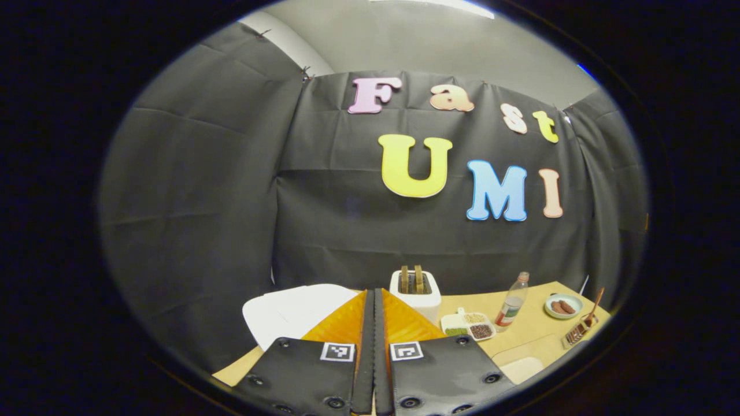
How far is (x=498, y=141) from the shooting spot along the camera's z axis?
73.0 cm

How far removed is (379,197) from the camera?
2.672ft

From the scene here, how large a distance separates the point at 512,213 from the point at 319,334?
946mm

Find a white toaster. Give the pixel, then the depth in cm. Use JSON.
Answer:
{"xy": [415, 289], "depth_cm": 45.0}

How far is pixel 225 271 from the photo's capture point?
0.574m

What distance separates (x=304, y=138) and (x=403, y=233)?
76.6 cm

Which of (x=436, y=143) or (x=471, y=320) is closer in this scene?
(x=471, y=320)

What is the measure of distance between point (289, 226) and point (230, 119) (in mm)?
665

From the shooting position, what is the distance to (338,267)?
848 millimetres

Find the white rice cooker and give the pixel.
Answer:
(289, 312)

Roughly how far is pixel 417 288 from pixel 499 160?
0.782 m

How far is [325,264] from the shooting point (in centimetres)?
85.3

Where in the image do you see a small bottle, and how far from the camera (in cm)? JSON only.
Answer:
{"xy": [512, 300], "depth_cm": 32.2}

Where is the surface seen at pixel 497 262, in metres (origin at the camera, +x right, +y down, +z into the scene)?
(0.606, 0.280, 0.710)

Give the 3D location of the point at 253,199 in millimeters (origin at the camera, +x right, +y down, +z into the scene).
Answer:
(-562, -61, 750)

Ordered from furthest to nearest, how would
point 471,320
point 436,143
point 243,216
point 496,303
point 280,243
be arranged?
1. point 280,243
2. point 436,143
3. point 243,216
4. point 496,303
5. point 471,320

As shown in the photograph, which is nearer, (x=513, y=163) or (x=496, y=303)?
(x=496, y=303)

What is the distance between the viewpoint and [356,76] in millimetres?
895

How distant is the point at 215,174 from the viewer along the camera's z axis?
531 millimetres

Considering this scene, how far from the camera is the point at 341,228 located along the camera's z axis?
2.747 ft
